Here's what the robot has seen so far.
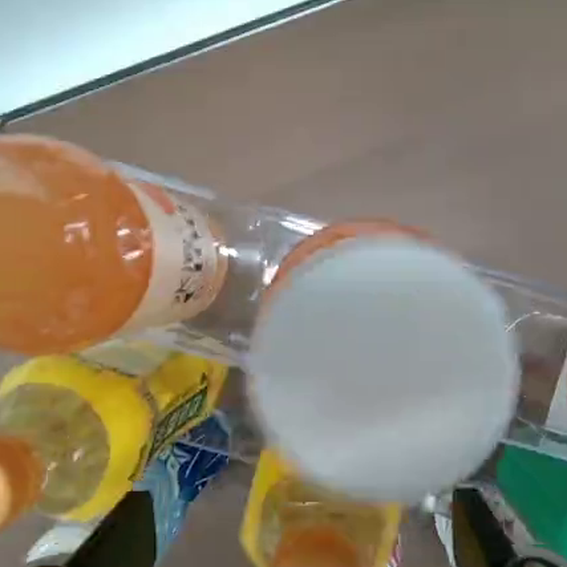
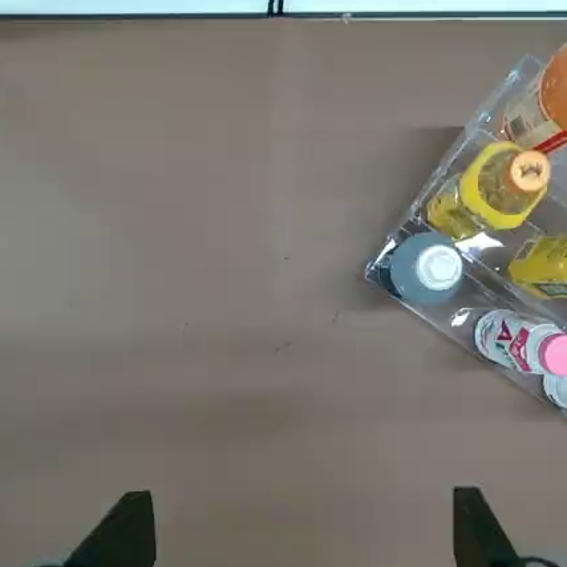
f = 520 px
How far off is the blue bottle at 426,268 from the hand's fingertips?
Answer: 32 cm.
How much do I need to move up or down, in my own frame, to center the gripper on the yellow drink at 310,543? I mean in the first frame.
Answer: 2 cm down.
